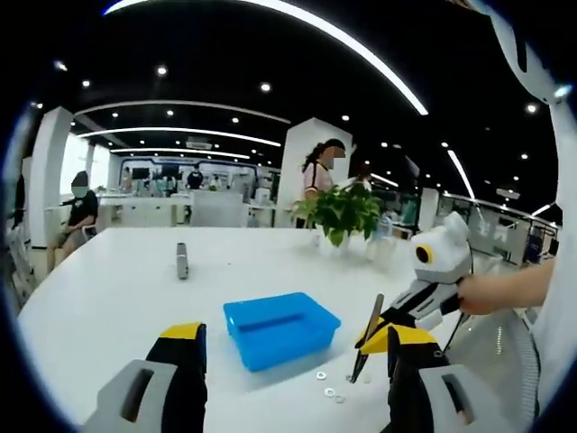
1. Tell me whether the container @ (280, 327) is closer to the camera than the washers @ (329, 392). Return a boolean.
False
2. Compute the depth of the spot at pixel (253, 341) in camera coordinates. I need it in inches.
10.9
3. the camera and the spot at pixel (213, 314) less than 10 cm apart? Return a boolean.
False
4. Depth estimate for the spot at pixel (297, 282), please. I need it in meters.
0.538
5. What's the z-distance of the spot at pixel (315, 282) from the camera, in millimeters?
549
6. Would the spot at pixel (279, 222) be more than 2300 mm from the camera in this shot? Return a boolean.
True
